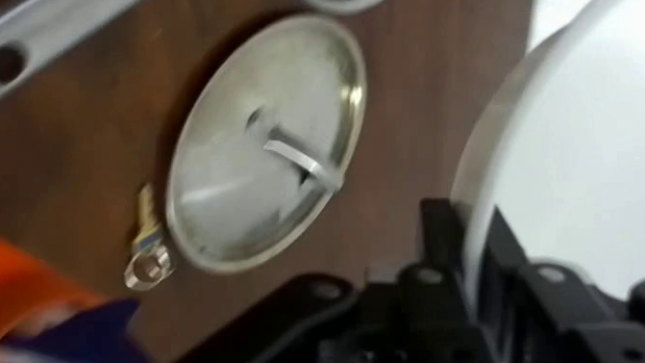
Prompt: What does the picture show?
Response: A blurry view of a brown wooden surface with a metal lid, a key on a ring, an orange and blue item, and a large white object near a black gripper.

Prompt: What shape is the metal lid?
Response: Round, seen at an angle.

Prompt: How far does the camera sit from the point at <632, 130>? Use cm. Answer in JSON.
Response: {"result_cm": 19.4}

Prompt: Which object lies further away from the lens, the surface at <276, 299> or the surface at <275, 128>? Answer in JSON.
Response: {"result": "surface at <275, 128>"}

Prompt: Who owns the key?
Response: Can't tell from the photo.

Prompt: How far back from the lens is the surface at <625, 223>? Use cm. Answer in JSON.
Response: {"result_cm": 20.9}

